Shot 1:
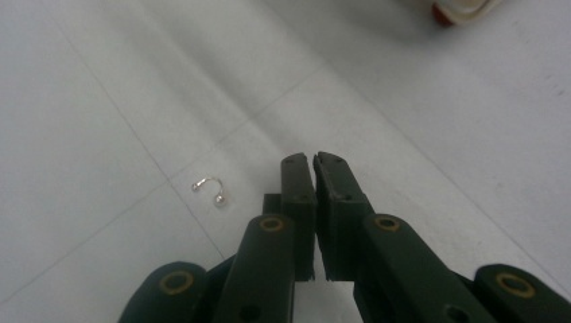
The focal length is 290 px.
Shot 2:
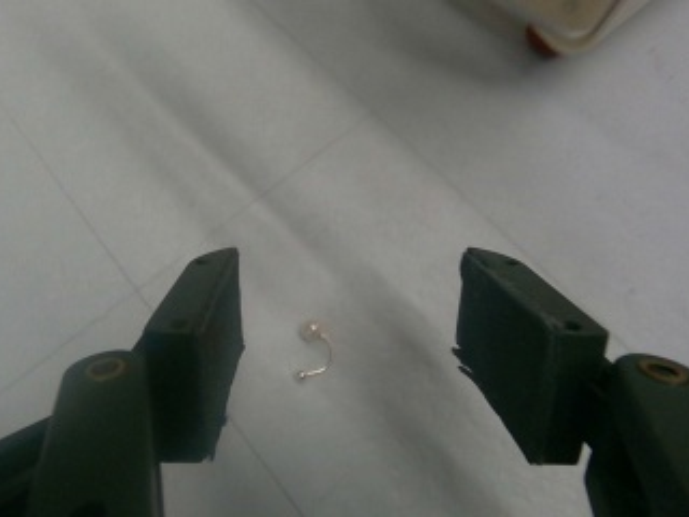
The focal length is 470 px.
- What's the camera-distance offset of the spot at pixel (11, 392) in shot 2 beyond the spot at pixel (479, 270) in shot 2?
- 1.1 inches
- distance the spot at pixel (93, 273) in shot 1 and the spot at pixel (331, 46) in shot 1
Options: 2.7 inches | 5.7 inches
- 5.7 inches
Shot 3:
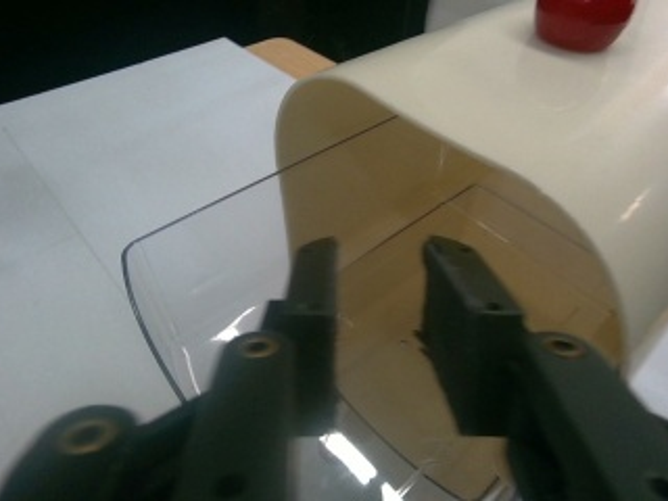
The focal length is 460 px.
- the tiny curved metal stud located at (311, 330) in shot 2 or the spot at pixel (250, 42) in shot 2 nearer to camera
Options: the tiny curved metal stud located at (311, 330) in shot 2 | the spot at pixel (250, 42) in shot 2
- the tiny curved metal stud located at (311, 330) in shot 2
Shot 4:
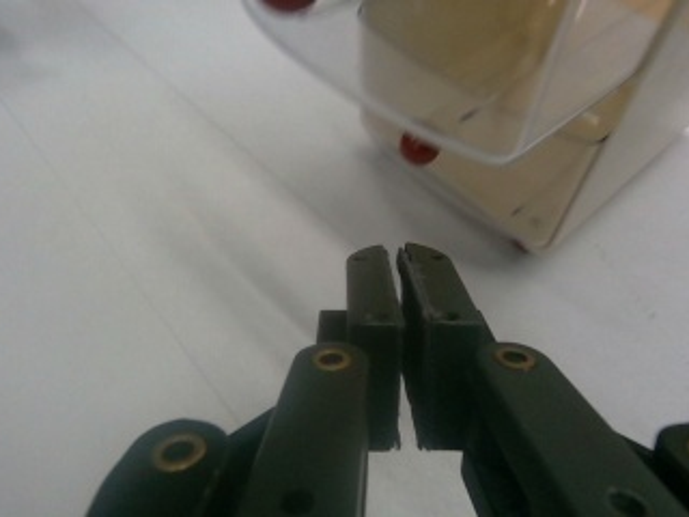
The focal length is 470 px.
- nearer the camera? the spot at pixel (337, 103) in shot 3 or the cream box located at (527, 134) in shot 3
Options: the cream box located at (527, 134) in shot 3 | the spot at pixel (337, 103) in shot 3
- the cream box located at (527, 134) in shot 3
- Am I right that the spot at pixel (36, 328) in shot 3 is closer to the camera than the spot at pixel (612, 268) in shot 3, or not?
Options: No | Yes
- No
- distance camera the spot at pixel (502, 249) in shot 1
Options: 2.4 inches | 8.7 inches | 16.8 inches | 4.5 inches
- 4.5 inches
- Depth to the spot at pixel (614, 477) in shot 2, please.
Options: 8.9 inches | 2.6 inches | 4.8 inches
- 2.6 inches
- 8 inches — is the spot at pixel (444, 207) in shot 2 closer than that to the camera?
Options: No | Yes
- Yes
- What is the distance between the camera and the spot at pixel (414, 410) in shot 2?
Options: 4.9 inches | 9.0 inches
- 4.9 inches
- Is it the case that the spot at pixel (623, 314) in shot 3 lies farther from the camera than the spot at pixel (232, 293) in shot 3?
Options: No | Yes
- No
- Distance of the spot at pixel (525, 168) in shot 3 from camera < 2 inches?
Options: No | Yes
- No
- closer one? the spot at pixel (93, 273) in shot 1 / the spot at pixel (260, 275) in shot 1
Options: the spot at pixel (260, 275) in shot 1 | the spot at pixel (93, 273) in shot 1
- the spot at pixel (260, 275) in shot 1
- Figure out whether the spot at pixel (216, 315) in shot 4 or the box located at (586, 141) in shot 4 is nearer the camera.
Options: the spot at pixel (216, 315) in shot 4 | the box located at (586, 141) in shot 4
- the box located at (586, 141) in shot 4
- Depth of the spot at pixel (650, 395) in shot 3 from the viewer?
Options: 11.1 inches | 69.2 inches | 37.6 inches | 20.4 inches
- 11.1 inches
